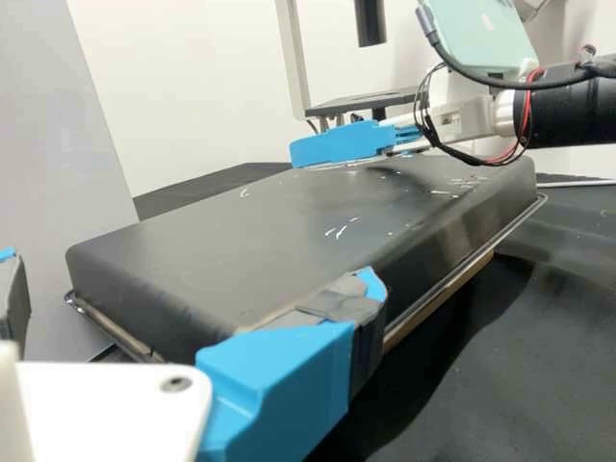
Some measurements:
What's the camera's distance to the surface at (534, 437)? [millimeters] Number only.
219
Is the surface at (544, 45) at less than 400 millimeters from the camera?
nope
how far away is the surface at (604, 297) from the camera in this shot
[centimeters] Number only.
31.8
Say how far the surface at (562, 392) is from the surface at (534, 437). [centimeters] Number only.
4.0
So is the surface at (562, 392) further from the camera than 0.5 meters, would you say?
nope
